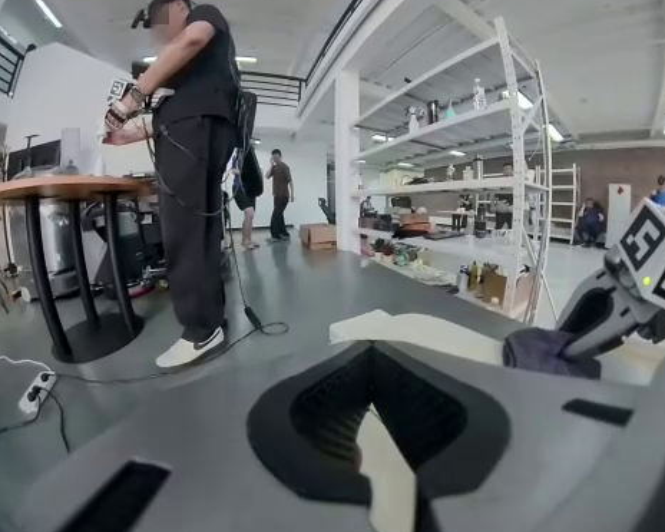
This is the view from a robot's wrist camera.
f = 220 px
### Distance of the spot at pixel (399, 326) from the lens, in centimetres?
33.0

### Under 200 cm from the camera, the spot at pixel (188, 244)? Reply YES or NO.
YES.

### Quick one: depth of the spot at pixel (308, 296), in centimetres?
149.1

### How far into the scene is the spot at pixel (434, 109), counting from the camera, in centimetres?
117.0

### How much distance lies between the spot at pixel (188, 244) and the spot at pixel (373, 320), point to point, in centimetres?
73.2

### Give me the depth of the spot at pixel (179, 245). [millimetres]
736

